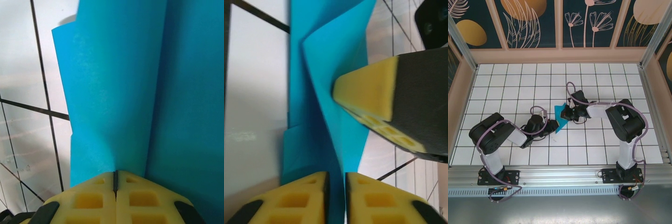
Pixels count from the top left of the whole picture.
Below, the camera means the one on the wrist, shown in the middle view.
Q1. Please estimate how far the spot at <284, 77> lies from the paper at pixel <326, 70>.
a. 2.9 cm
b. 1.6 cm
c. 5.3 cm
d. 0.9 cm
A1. a

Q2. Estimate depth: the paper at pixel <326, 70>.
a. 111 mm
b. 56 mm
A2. a

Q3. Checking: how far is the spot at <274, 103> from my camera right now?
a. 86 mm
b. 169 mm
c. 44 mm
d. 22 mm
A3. a

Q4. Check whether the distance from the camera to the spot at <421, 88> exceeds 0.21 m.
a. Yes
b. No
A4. b

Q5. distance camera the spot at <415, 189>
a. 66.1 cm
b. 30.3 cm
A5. b

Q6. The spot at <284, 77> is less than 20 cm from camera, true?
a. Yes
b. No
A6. a

